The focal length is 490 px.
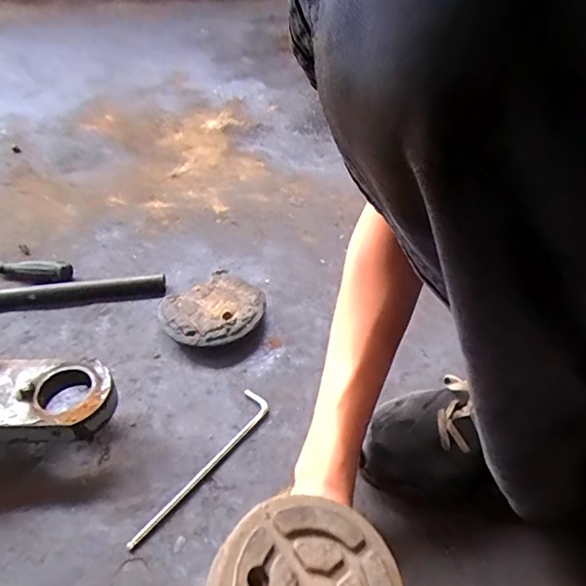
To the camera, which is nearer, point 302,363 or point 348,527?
point 348,527

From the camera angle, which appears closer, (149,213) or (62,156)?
(149,213)

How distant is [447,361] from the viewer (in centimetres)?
56.8

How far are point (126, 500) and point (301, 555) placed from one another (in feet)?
0.76

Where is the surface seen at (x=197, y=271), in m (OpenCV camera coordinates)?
(-0.139, -0.031, 0.719)

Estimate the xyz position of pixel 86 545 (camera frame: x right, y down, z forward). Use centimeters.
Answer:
(-17.7, 21.7, 42.4)

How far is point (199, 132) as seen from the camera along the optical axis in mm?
1080

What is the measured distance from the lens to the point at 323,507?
318 millimetres

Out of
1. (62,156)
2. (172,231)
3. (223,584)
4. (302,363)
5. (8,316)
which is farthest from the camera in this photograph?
(62,156)

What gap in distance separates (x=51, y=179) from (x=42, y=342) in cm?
45.5

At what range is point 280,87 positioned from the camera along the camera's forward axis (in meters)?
1.27

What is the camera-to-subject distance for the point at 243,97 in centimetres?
125.5

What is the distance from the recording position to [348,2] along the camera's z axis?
15.0 centimetres

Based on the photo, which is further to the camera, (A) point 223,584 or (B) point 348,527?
(B) point 348,527

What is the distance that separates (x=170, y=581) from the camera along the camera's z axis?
1.326ft

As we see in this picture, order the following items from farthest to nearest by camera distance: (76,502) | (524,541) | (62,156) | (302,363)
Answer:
(62,156)
(302,363)
(76,502)
(524,541)

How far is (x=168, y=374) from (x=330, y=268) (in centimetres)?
26.5

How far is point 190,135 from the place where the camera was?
107.3 centimetres

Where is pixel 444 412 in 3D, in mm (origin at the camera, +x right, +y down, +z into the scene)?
(136, 108, 446)

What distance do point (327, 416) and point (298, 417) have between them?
0.362 feet

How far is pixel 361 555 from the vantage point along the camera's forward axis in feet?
0.99

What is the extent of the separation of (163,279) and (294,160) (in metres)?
0.44

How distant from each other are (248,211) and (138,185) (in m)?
0.23
